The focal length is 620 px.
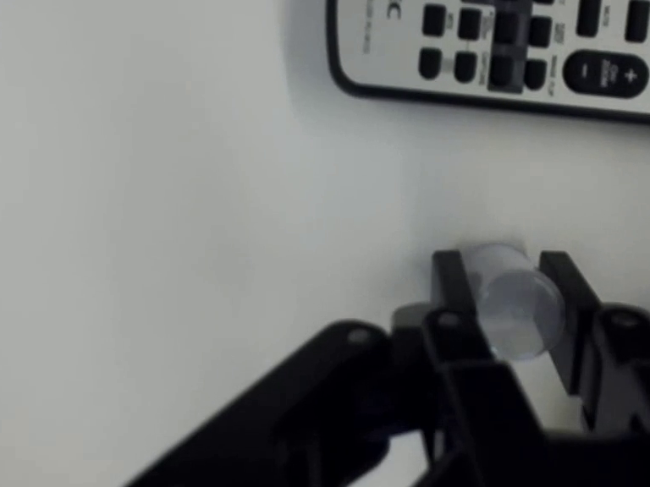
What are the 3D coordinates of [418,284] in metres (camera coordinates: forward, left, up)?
(0.183, -0.028, -0.012)

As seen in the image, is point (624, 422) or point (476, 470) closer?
point (476, 470)

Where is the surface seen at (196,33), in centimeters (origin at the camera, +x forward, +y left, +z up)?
(17.6, 3.5, 5.9)

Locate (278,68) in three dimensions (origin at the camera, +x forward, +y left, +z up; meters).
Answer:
(0.176, 0.013, 0.050)

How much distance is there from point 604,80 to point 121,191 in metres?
0.136

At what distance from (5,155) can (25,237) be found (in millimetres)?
24

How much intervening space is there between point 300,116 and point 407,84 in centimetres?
3.4

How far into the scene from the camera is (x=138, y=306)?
18.7cm

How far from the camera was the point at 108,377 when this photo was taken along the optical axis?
7.49 inches

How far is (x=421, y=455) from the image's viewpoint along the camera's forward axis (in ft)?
0.620

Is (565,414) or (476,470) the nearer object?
(476,470)

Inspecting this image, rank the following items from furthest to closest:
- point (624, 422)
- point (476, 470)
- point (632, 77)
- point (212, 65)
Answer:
point (212, 65) → point (632, 77) → point (624, 422) → point (476, 470)

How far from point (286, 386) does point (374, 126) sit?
93mm

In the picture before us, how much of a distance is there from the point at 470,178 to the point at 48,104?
0.121 m

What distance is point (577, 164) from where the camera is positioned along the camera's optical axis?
176 millimetres

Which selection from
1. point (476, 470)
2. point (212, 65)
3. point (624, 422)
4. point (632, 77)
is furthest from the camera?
point (212, 65)

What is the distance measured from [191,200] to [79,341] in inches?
2.09

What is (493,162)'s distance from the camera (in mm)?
177

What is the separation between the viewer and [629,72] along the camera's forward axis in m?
0.154

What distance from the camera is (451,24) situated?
0.156 meters

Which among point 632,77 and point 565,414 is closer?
point 632,77

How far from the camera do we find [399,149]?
0.583 feet

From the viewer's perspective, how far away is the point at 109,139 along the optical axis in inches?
7.13
